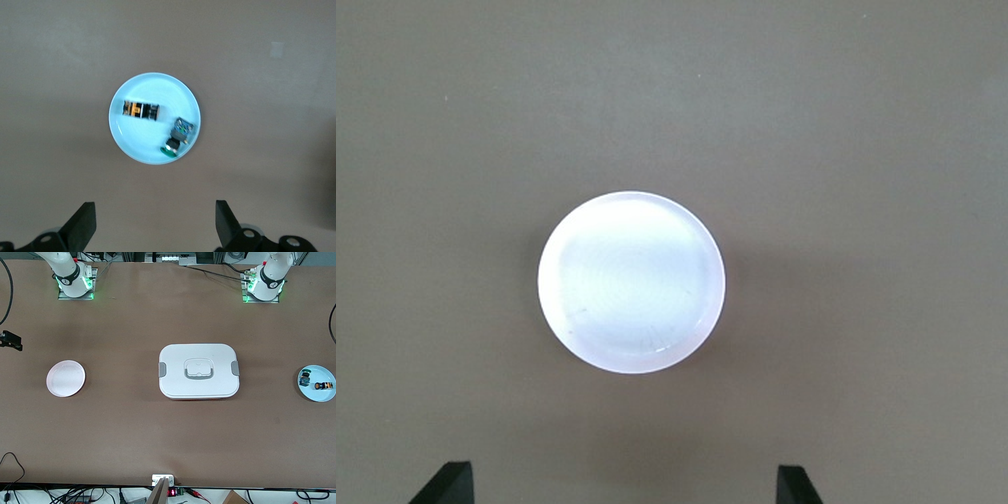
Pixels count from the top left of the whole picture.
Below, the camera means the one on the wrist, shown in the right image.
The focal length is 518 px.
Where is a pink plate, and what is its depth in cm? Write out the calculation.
Location: (632, 282)
Endpoints: (538, 282), (724, 282)
Apparent size = 724 − 538 = 186 px
Real size ≈ 18.4 cm
Depth = focal length × real size ÷ apparent size = 518 × 18.4 ÷ 186 = 51.2 cm
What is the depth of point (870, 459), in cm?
57.3
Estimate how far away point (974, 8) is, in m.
0.467
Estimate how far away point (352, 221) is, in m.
0.512
